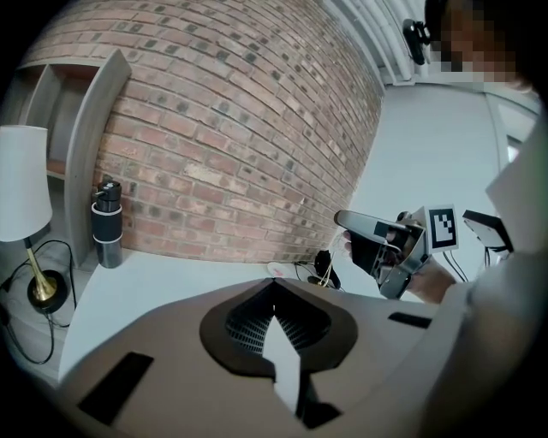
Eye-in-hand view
Question: Camera distance of pixel (190,290)?
Options: 134.9 cm | 34.8 cm | 68.5 cm
Answer: 34.8 cm

Question: Distance of pixel (264,121) relative to pixel (178,294)?
Options: 34.1 cm | 65.9 cm | 127.4 cm | 17.6 cm
Answer: 65.9 cm

Question: Please tell me whether pixel (316,196) or pixel (166,214) is farther from the camera.
Options: pixel (166,214) | pixel (316,196)
Answer: pixel (316,196)

